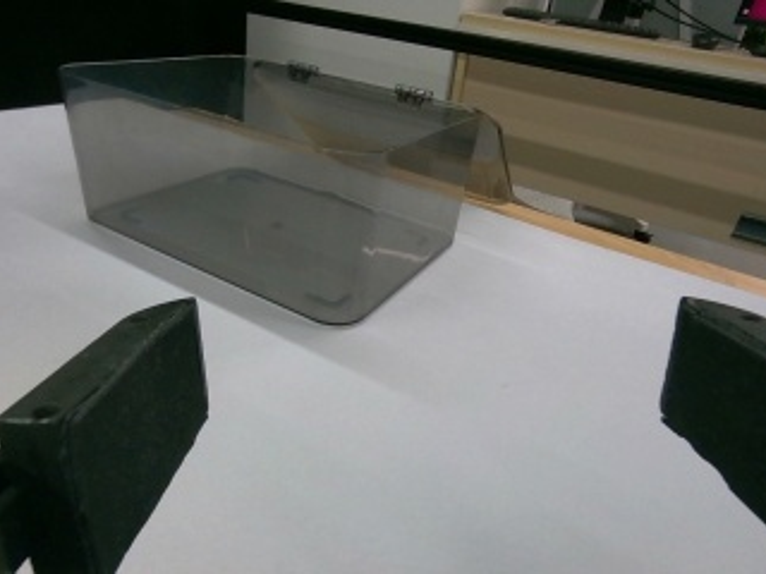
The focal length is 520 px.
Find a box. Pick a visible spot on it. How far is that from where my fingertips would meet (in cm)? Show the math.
Where the fingertips would meet: at (430, 326), depth ≈ 11.2 cm
Box: at (283, 173), depth ≈ 25.6 cm
Ahead = object depth − fingertip depth = 25.6 − 11.2 = 14.4 cm
Right of the fingertips ≈ -6.1 cm
Down from the fingertips ≈ -6.5 cm
Total distance = √(ahead² + right² + down²) = √(14.4² + (-6.1)² + (-6.5)²) = 16.9 cm
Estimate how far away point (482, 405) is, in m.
0.248
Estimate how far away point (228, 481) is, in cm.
19.4
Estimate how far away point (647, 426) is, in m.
0.249
